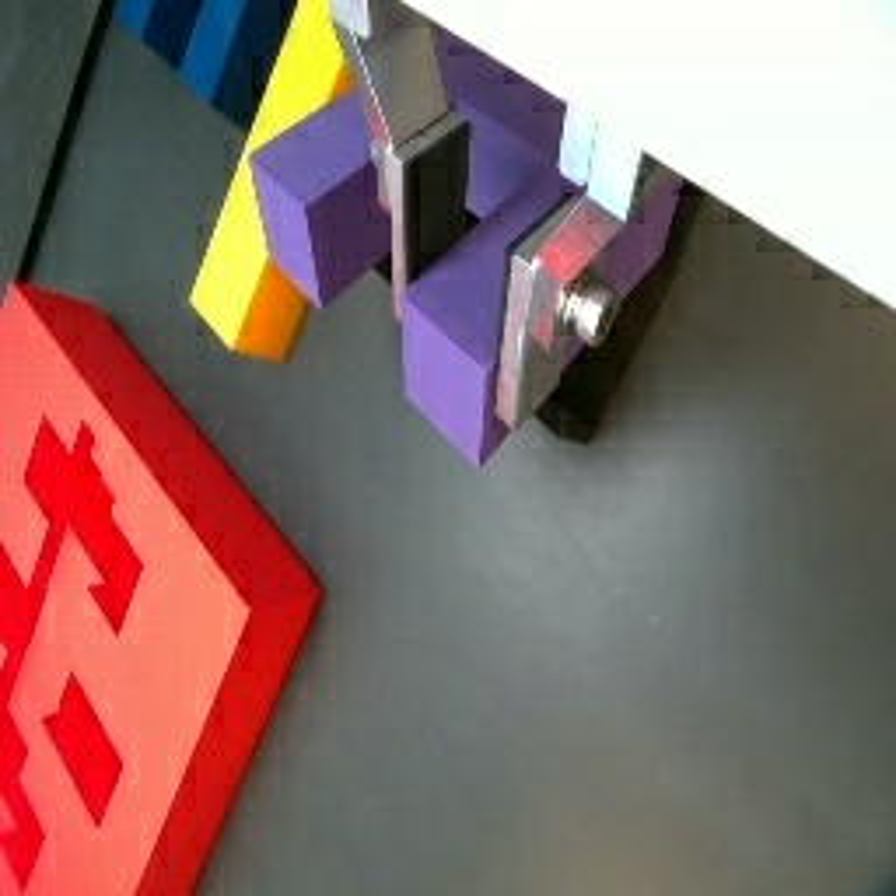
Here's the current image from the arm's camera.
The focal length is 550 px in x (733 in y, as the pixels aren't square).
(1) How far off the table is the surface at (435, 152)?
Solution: 105 millimetres
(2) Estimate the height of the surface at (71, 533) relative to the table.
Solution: 44 millimetres
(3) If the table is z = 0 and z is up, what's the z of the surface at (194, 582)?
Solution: 53 millimetres
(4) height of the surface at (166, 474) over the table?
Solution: 46 millimetres
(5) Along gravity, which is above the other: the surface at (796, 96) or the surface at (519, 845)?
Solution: the surface at (796, 96)
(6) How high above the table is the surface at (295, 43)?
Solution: 37 millimetres
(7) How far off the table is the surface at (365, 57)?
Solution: 129 millimetres
